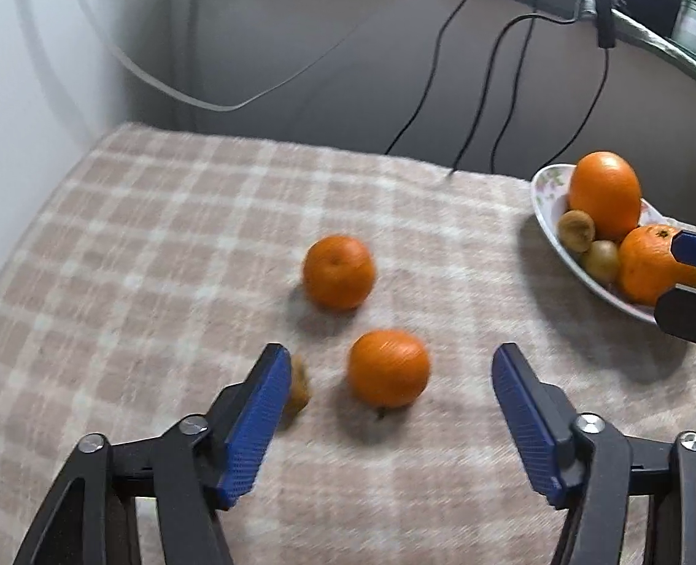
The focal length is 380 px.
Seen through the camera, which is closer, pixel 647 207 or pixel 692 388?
pixel 692 388

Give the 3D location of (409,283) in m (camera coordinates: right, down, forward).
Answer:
(0.036, 0.001, 0.221)

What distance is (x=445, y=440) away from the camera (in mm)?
162

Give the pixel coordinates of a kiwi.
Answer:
(298, 388)

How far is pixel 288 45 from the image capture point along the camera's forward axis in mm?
351

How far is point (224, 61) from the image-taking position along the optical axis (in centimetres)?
36.7

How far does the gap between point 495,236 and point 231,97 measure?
0.344 m

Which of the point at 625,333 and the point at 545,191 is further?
the point at 545,191

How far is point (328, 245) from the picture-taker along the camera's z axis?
0.628 ft

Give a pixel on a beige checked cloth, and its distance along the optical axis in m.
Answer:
(154, 224), 0.222 m

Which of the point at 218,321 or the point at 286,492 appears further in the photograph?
the point at 218,321

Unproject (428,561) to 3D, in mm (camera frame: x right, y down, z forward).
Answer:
(29, 116, 123)

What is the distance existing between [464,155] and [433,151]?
0.136 feet

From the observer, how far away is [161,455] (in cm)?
6.9

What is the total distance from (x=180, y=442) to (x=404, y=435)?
114mm

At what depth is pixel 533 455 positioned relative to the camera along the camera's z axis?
7.1cm

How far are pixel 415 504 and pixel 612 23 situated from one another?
0.471m

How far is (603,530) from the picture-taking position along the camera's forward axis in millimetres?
41

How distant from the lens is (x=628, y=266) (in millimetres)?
207
